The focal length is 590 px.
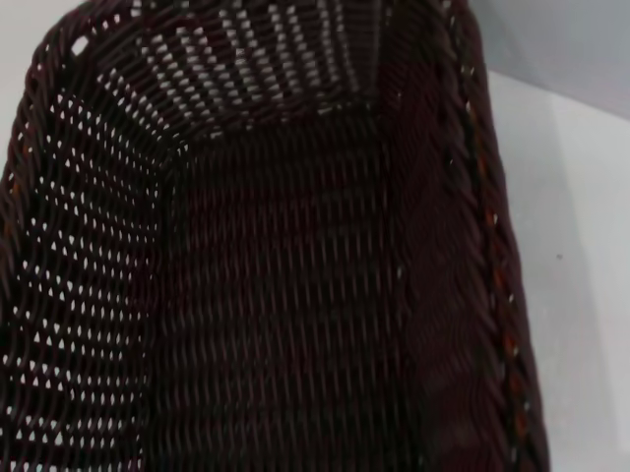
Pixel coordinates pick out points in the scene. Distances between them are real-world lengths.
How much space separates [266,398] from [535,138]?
196 mm

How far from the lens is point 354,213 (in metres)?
0.32

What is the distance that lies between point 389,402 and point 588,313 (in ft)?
0.33

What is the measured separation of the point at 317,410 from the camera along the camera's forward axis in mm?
290

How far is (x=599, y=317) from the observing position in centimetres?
27.8

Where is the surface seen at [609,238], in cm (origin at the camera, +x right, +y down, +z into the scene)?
(13.9, 0.1, 29.1)

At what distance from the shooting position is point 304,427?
0.29 metres

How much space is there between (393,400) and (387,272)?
6.3 centimetres

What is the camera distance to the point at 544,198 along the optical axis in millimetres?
307

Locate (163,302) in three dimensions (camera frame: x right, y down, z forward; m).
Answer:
(-0.088, 0.036, 0.333)

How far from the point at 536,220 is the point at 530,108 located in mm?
65

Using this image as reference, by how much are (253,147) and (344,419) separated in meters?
0.17

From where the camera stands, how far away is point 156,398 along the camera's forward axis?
0.31m

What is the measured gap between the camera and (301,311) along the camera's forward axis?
1.020 ft

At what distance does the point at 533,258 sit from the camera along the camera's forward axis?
0.30 m

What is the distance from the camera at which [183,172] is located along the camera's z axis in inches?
14.26

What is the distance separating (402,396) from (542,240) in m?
0.10

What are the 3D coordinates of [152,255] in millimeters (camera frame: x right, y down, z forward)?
(-97, 10, 344)
